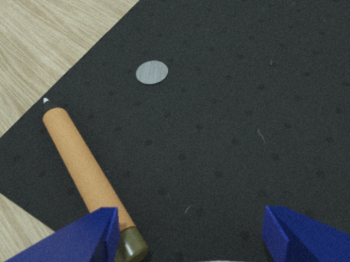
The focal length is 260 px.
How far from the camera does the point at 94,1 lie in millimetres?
253

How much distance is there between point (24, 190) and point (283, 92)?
0.543 ft

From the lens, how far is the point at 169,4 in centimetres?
23.4

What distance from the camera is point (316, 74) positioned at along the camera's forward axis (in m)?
0.17

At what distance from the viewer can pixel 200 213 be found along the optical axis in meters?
0.13

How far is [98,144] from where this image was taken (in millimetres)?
157

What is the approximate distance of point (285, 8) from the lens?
0.21m

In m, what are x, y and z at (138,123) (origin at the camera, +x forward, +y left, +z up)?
(0.163, 0.023, 0.004)

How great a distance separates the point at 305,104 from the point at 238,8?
0.11m

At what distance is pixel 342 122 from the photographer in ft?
0.49

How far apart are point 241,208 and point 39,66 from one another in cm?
18.4

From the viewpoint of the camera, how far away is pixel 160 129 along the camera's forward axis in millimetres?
159

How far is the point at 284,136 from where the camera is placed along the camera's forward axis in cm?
14.9

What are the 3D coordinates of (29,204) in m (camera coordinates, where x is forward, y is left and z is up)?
(0.140, 0.079, -0.040)

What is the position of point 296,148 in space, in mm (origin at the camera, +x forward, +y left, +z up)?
(144, -66, -10)
